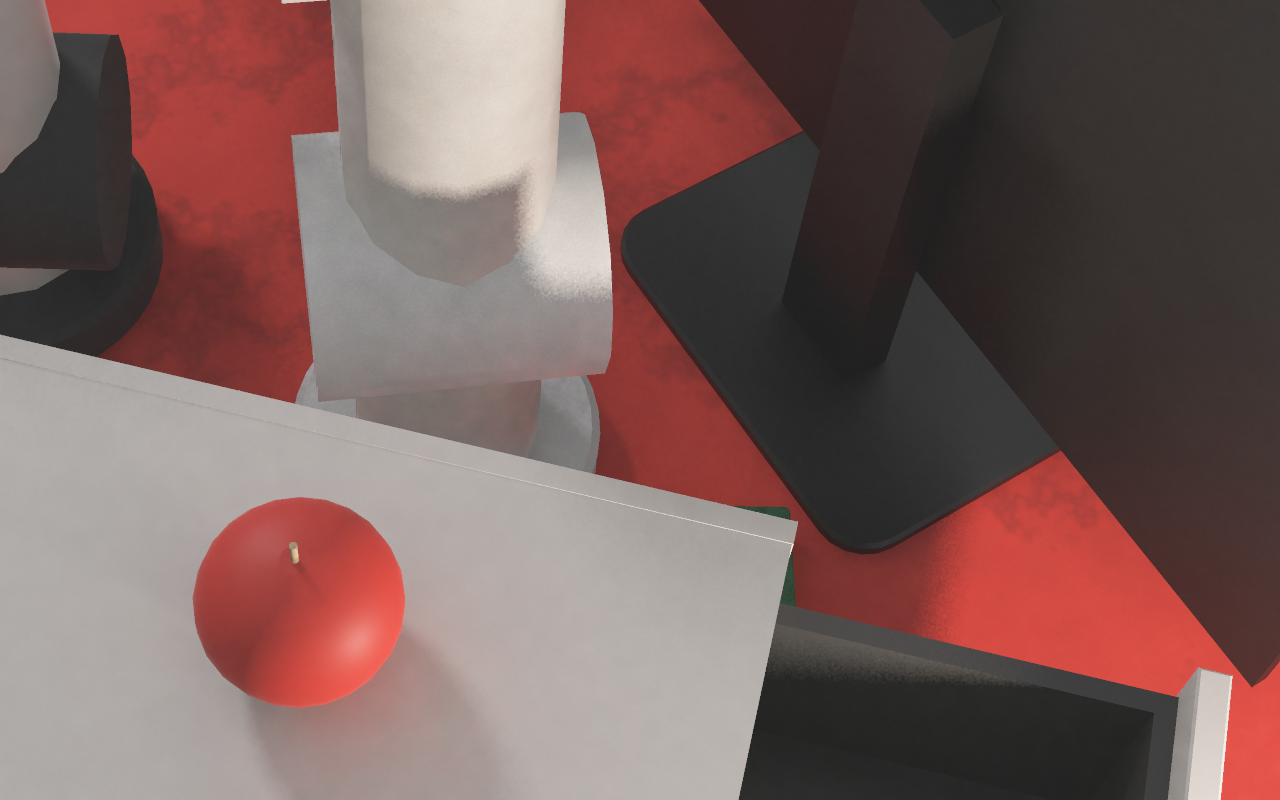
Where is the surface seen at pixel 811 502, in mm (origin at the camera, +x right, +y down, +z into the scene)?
(82, 49, 1091)

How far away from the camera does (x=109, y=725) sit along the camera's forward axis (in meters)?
0.726

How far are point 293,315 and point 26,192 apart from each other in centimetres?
16.7

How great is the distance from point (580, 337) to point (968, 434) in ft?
0.904

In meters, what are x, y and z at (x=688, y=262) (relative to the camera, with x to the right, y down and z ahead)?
(0.024, -0.069, 1.152)

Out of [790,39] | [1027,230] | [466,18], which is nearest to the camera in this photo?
[466,18]

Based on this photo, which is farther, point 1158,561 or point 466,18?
point 1158,561

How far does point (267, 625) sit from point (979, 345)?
0.455m

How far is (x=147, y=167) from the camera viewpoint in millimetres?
1167

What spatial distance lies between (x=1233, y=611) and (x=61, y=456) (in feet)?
1.596

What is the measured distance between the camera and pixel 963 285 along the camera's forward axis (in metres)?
1.031

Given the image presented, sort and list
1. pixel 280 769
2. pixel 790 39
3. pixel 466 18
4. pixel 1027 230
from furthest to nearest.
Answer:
pixel 790 39 → pixel 1027 230 → pixel 466 18 → pixel 280 769

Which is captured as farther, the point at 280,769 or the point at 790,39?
the point at 790,39

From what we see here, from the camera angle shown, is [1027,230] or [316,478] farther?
[1027,230]

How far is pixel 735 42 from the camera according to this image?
3.670 ft

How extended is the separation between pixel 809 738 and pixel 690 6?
0.505 meters

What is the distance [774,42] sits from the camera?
108.3 cm

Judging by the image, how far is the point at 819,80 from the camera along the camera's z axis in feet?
3.480

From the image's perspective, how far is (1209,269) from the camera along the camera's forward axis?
0.859 m

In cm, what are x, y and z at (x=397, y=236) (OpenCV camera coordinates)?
(-9.3, -6.3, 87.4)

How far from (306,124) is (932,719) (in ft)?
1.699

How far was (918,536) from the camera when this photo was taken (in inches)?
43.21

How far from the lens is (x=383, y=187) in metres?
0.854
